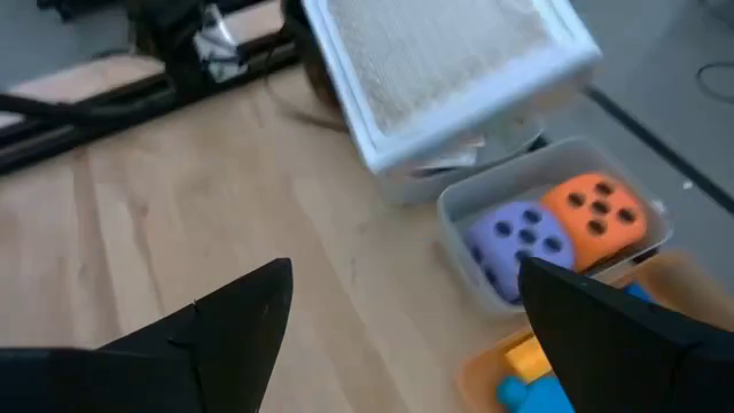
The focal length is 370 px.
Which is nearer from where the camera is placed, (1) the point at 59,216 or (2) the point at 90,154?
(1) the point at 59,216

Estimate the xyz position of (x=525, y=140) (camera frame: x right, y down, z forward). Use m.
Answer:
(0.185, -0.081, 0.435)

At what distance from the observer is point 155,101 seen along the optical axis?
534mm

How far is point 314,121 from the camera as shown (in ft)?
1.741

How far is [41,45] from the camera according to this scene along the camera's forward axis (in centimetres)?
186.2

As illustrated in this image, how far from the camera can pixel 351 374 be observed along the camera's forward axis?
36.4 centimetres

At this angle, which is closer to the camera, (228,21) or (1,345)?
(1,345)

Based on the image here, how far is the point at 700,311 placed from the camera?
34.9cm

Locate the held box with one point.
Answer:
(442, 62)

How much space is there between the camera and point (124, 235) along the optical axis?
449 mm

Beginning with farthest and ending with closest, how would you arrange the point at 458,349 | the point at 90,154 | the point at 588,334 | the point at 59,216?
the point at 90,154 > the point at 59,216 > the point at 458,349 > the point at 588,334

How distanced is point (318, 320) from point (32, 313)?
317 millimetres

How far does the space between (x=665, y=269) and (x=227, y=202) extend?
0.488 m

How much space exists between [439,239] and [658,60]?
205.3 centimetres

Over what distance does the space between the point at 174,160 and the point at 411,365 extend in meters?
0.403

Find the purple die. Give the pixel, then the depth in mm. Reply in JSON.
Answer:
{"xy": [516, 243], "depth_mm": 338}

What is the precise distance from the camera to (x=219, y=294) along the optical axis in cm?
7.9

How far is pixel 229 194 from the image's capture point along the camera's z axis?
474 mm

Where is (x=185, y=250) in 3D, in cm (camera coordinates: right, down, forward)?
(-21.7, 4.8, 43.6)

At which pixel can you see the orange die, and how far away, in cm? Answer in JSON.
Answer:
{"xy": [596, 207], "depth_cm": 36.1}
